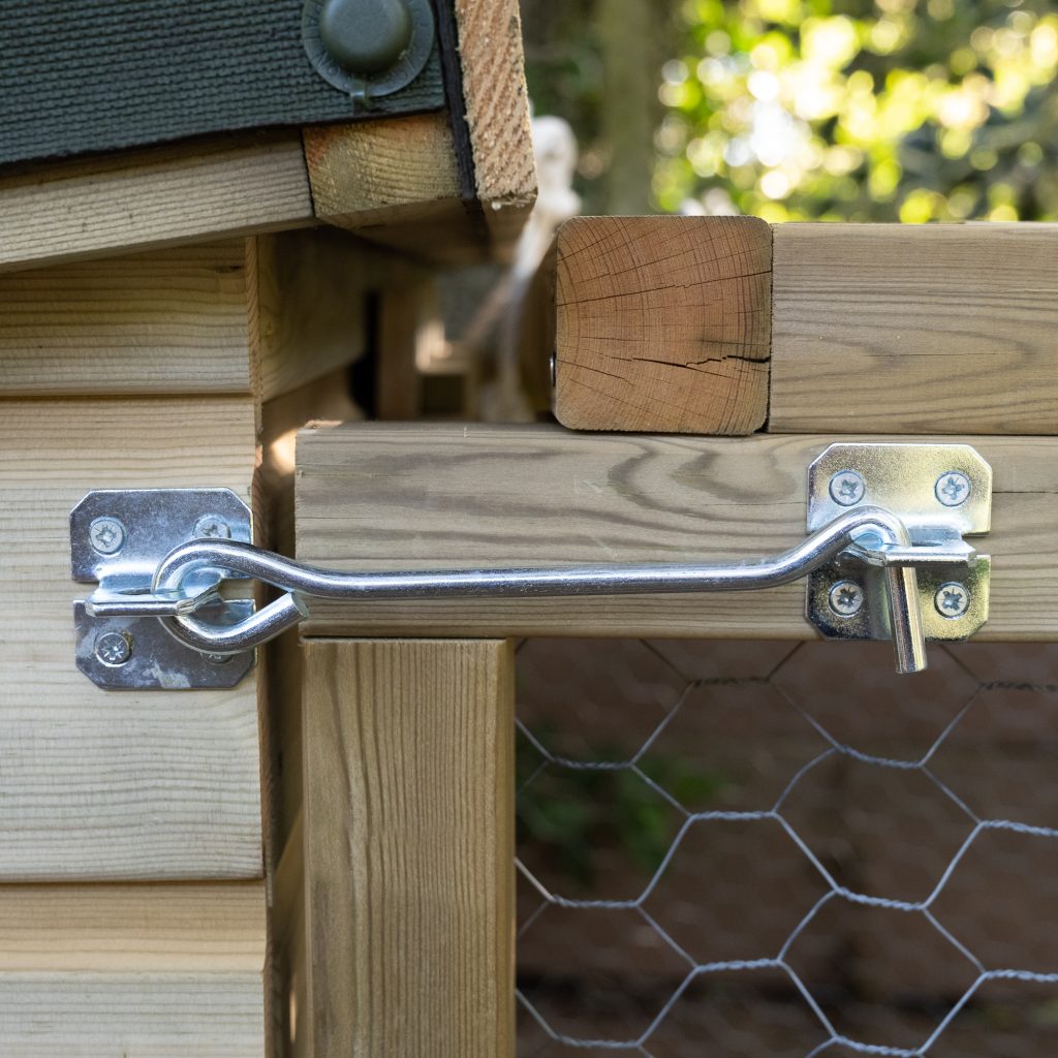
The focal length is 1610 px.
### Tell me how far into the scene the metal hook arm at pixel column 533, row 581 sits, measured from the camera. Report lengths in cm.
From the viewpoint of this photo, the metal hook arm at pixel column 533, row 581 is 31.4 cm away.

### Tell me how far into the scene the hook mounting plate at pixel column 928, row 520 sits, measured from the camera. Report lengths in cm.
From the viewpoint of this photo, the hook mounting plate at pixel column 928, row 520 is 32.9 cm away.

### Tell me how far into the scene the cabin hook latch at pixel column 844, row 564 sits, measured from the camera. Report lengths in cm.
From the viewpoint of this photo, the cabin hook latch at pixel column 844, row 564 is 33.3 cm away.

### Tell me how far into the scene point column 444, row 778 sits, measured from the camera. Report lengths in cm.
From the viewpoint of this photo, point column 444, row 778 is 34.0 cm away.

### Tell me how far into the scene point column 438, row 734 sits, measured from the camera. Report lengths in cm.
From the viewpoint of this photo, point column 438, row 734 is 33.9 cm away.

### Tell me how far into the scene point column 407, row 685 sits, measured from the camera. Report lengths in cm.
From the viewpoint of this photo, point column 407, row 685 is 33.7 cm away.

